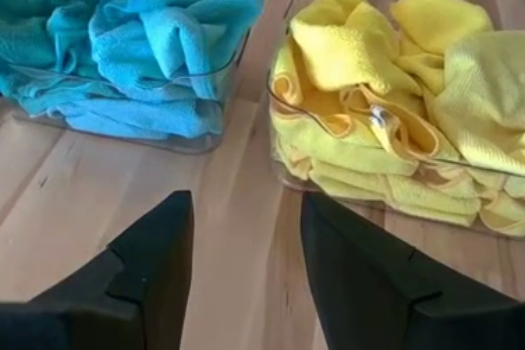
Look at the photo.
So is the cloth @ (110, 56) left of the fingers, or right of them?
left
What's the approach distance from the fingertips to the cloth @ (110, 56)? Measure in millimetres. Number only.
266
